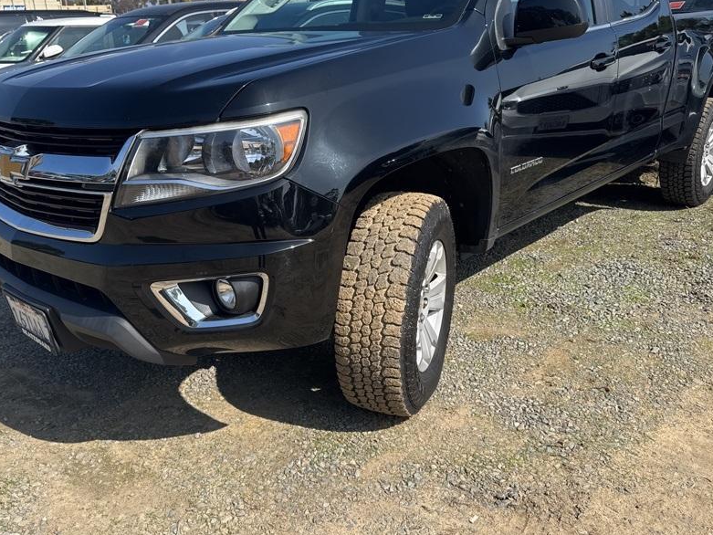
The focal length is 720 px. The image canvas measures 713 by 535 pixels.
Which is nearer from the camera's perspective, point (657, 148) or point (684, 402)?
point (684, 402)

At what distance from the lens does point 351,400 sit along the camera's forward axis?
2.59 metres

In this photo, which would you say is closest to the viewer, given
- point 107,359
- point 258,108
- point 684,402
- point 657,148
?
point 258,108

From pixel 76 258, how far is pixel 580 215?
13.0 ft

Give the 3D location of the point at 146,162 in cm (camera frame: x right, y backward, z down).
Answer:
(-61, -208, -31)

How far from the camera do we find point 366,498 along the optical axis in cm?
234

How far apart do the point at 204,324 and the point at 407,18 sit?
161 centimetres

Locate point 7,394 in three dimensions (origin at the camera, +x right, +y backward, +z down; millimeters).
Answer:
(-1456, -3017, 530)

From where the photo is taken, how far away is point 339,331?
2379 millimetres

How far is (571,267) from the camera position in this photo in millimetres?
4225

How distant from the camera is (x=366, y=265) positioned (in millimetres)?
2343

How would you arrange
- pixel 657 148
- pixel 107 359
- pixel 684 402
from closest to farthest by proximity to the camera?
1. pixel 684 402
2. pixel 107 359
3. pixel 657 148

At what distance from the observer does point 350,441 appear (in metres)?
2.64

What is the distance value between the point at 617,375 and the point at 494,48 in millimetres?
1443

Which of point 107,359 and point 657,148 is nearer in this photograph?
point 107,359

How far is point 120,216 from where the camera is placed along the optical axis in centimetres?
211

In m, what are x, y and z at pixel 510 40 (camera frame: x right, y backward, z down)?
(0.63, -2.87, -0.92)

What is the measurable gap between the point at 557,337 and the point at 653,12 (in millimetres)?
2223

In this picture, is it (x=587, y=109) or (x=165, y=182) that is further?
(x=587, y=109)

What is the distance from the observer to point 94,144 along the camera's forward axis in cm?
215

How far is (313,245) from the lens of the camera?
7.01ft

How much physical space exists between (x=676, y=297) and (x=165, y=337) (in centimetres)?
275

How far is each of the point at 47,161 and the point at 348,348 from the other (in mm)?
1140
